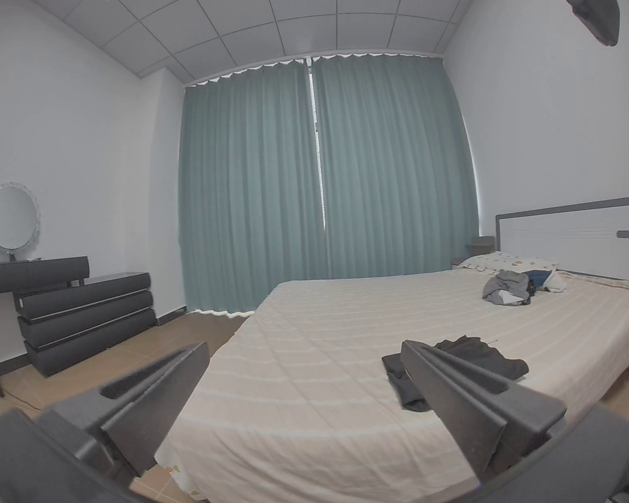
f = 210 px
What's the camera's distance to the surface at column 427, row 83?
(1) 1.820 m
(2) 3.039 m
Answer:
(1)
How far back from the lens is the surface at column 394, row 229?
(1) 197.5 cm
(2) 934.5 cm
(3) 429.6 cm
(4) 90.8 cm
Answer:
(1)
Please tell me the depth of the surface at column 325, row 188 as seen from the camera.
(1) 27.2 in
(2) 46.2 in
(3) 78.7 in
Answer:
(3)
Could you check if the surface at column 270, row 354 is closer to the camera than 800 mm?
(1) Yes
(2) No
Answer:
(1)
